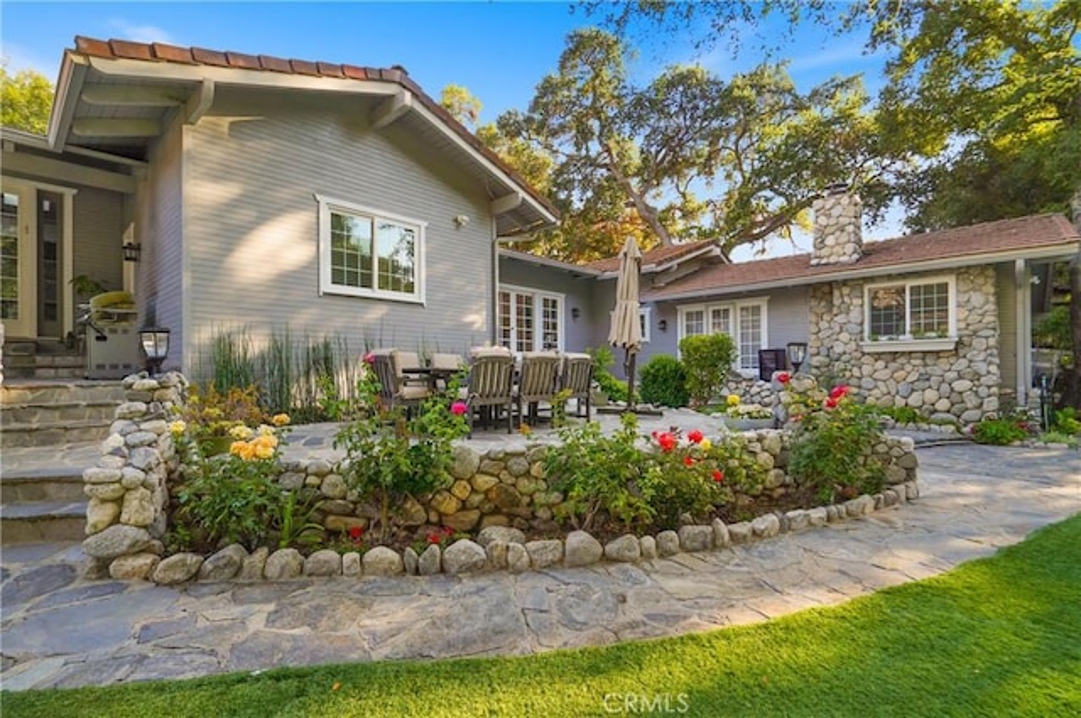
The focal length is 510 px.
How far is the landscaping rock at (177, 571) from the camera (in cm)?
270.1
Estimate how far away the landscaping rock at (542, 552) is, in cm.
304.3
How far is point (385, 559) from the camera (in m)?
2.875
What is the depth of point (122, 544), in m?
2.691
